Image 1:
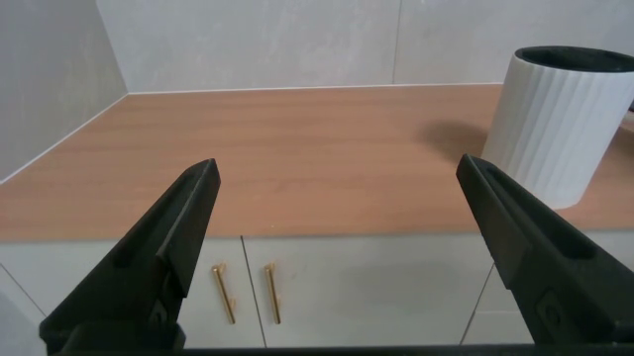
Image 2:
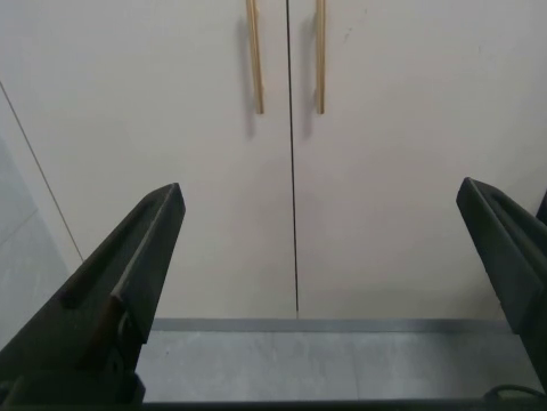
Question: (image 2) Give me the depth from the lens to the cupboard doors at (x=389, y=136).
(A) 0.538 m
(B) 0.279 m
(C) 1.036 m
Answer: A

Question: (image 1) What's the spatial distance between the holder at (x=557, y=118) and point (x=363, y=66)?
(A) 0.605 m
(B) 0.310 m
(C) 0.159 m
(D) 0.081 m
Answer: A

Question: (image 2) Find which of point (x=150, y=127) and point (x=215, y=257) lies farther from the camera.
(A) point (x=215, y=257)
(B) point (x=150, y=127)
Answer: A

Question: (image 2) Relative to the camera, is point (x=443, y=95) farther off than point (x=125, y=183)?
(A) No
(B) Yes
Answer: A

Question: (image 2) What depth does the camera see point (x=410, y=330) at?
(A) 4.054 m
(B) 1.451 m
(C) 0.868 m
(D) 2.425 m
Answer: C

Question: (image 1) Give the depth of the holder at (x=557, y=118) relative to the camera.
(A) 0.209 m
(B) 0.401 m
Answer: B

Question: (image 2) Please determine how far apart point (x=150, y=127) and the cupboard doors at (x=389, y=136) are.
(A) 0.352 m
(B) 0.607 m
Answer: A

